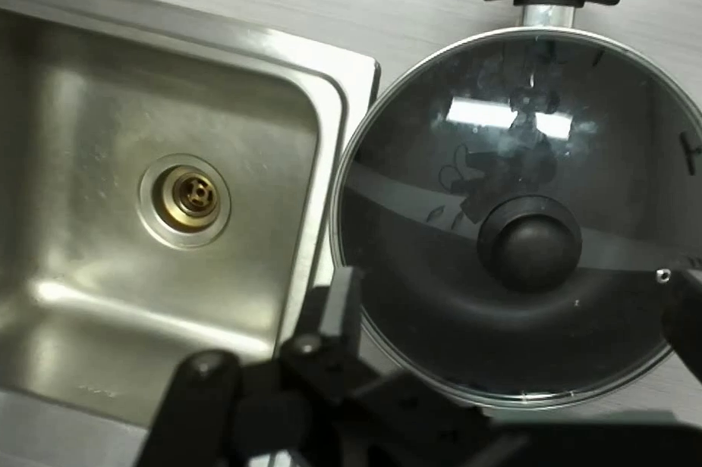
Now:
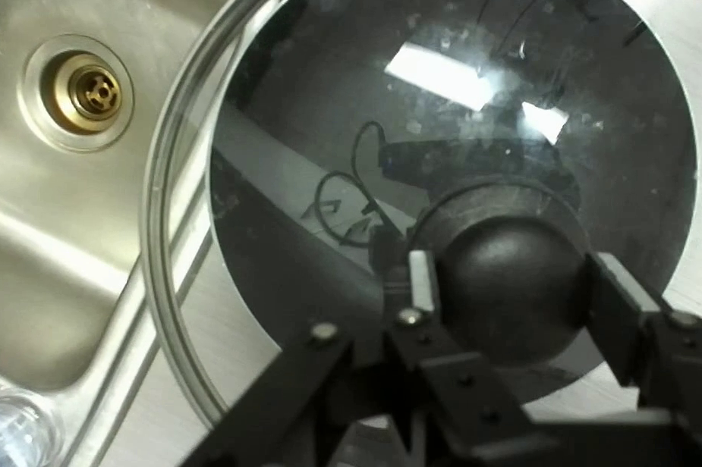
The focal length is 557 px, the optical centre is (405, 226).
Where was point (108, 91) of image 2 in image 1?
[204, 190]
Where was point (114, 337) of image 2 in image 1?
hidden
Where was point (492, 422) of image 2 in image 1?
on the gripper
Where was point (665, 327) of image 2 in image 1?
on the gripper
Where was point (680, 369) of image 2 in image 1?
on the gripper
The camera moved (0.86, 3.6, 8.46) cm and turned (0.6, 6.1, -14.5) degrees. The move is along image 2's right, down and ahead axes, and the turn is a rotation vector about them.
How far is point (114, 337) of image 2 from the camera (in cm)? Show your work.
Match in image 1: hidden, so can't triangulate
Depth by eye: about 43.1 cm
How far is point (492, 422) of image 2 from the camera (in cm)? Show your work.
Match in image 1: it moves with the camera, so can't triangulate
Depth by eye: about 8.9 cm
